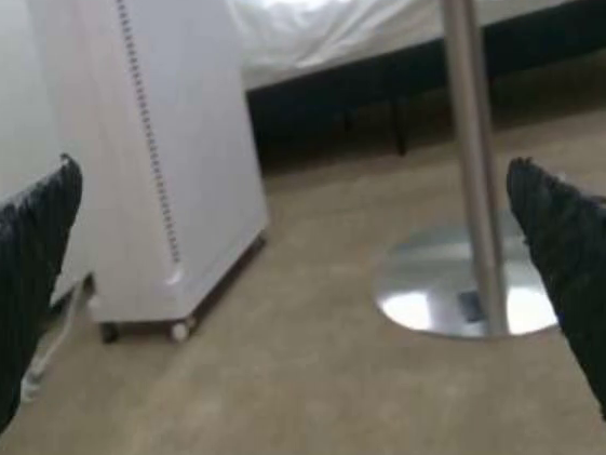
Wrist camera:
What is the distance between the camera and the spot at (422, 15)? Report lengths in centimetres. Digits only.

161.2

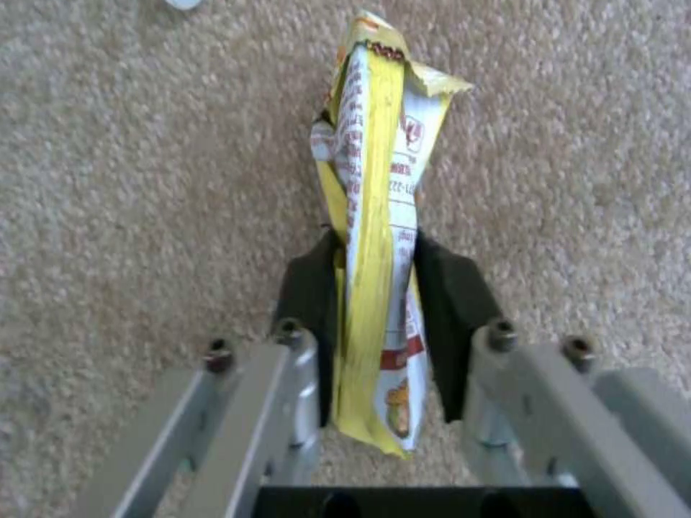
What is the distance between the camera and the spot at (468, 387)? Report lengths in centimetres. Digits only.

8.3

